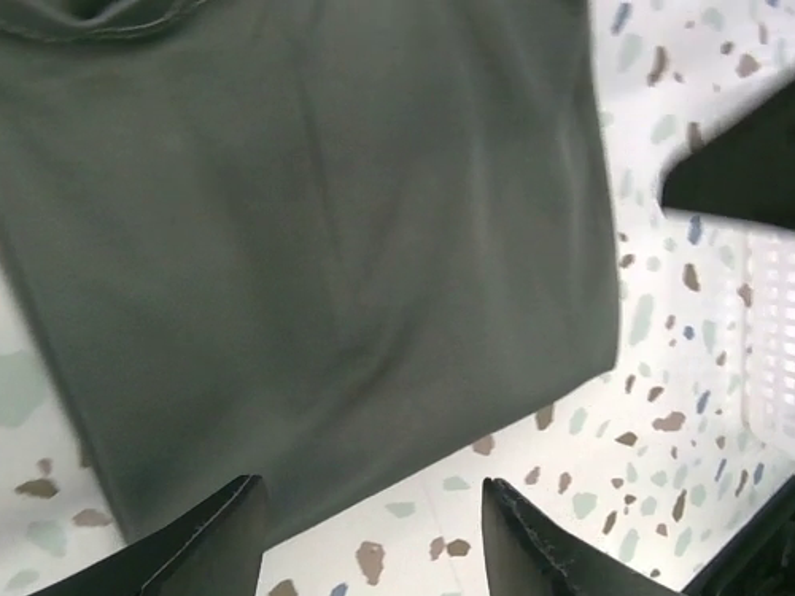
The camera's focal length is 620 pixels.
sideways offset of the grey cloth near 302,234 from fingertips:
26 mm to the left
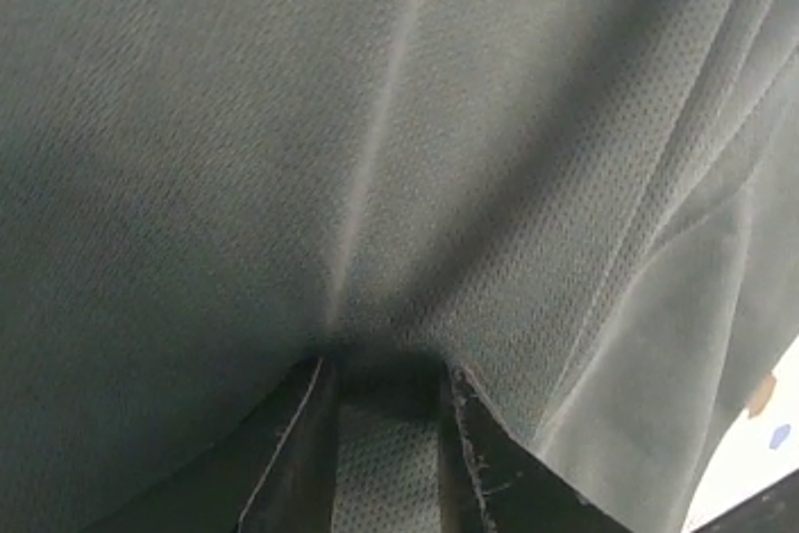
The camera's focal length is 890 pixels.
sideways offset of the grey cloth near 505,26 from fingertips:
20 mm to the right
